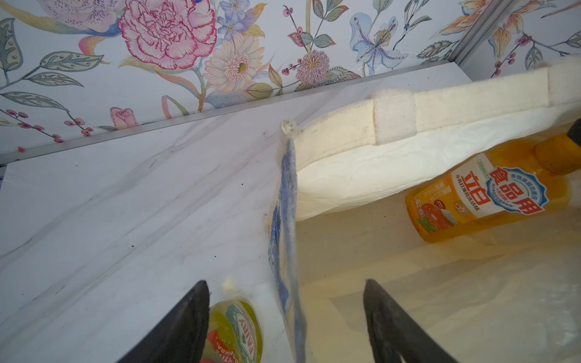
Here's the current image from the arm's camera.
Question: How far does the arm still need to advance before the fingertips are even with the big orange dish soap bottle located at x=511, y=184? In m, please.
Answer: 0.130 metres

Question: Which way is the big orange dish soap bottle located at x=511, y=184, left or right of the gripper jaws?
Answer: right

